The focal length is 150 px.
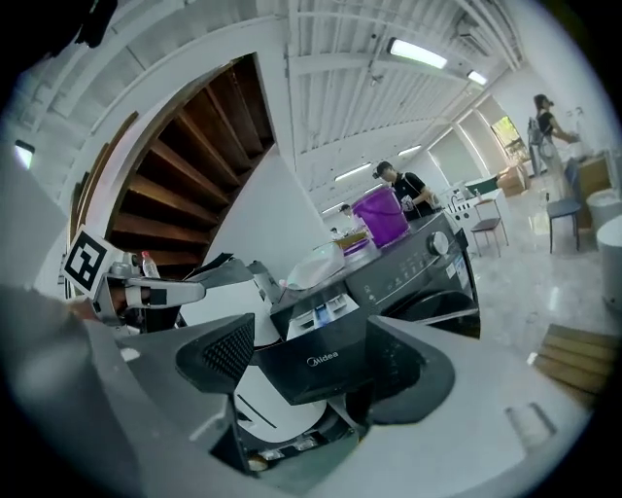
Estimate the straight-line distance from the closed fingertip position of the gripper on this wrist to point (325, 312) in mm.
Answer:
232

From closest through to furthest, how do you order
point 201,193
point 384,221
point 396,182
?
point 384,221
point 201,193
point 396,182

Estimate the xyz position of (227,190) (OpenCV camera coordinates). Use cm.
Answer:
(-100.6, -65.4, 158.2)

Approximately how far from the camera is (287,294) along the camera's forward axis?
1.463ft

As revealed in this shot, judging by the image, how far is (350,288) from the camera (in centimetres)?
31.8

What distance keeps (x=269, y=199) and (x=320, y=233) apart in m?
0.758

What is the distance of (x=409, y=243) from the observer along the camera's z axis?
331mm

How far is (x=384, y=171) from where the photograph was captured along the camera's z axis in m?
1.474

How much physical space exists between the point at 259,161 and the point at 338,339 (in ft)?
6.730

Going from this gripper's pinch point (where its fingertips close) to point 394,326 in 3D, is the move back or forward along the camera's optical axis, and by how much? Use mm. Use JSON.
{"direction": "back", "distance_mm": 45}

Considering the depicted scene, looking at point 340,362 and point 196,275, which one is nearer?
point 340,362

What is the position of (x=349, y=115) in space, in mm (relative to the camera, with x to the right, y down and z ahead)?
(630, -2118, 1914)

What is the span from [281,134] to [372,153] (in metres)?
3.215

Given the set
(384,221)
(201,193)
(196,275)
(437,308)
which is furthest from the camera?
(201,193)

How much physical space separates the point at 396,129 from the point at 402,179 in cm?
270.5

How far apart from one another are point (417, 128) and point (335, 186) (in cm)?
302.3

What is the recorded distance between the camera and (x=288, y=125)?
56.90 inches

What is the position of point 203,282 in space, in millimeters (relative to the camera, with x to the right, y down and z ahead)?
(-396, 142, 461)

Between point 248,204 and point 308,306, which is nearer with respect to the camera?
point 308,306

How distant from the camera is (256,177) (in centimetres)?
172.7

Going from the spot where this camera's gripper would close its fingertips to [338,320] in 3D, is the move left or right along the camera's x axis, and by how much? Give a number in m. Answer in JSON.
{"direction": "right", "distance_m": 0.043}

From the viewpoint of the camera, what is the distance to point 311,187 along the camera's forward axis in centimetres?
407.9

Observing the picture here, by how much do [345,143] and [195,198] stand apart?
290.2cm

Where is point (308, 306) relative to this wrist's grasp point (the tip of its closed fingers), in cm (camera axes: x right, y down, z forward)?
(0.1, 9.8, 23.0)

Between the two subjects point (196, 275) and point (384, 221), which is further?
point (196, 275)

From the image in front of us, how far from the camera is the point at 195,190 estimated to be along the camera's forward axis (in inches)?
43.22

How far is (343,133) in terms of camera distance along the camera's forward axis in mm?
2366
